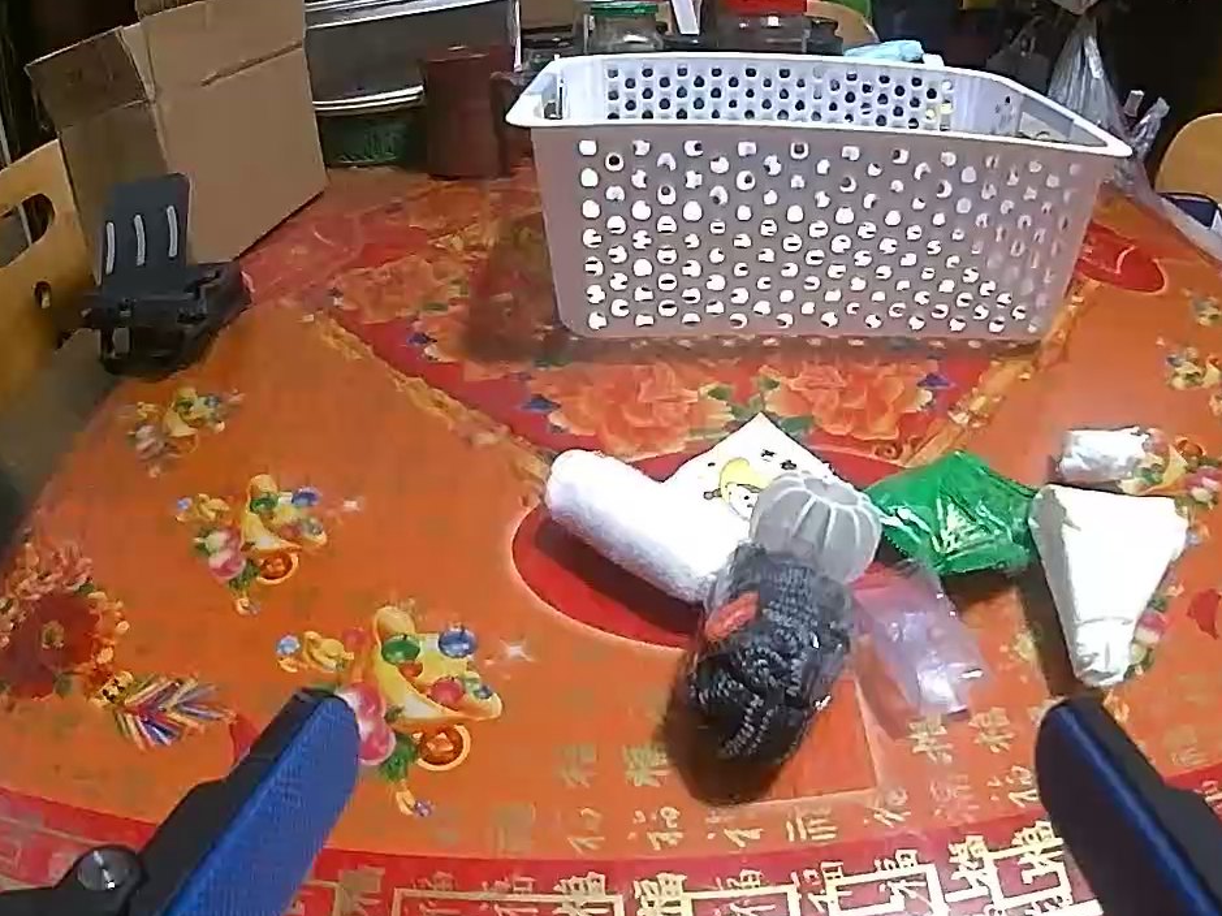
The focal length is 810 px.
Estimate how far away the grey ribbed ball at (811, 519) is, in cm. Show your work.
Physical size ≈ 4.3 cm
Edges: (757, 495), (877, 550)
Size in pixels = √((877 - 757)² + (550 - 495)²) = 132 px
Depth = focal length × physical size / size in pixels = 810 × 4.3 / 132 = 26.4 cm
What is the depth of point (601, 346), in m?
0.409
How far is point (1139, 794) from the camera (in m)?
0.080
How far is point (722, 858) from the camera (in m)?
0.201
